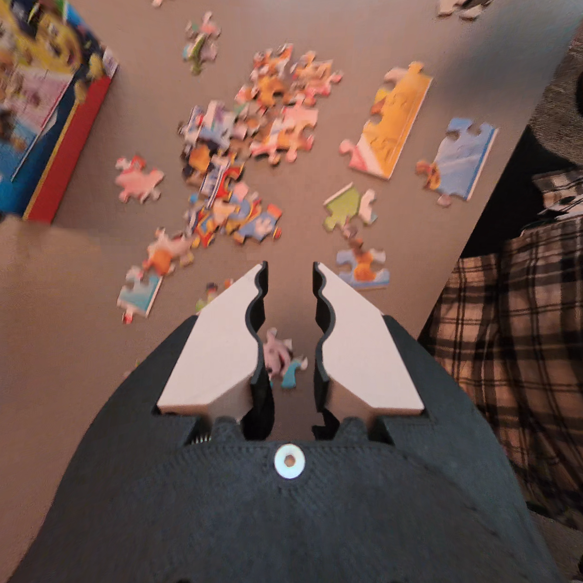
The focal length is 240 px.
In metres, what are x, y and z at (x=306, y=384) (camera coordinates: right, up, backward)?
(0.013, -0.080, -0.211)

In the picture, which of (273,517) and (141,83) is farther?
(141,83)

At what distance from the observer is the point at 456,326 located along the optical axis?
308mm

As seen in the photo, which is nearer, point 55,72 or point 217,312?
point 217,312

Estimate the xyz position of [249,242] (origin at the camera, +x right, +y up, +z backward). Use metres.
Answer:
(-0.038, 0.045, -0.224)

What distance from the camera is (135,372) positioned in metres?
0.072

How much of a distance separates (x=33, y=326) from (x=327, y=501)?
323 millimetres

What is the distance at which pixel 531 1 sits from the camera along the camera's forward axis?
0.213 meters

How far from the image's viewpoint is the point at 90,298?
23.4 centimetres

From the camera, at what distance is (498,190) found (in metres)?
0.320

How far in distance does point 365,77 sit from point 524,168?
267 mm

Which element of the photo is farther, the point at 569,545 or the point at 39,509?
the point at 569,545

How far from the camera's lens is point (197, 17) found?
0.797ft

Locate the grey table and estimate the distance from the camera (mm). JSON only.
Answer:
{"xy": [79, 299], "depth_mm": 235}

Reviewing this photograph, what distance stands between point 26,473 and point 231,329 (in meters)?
0.309

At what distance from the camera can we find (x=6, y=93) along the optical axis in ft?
0.597

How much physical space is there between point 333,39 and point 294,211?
167 mm

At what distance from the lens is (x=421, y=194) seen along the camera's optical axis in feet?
0.697
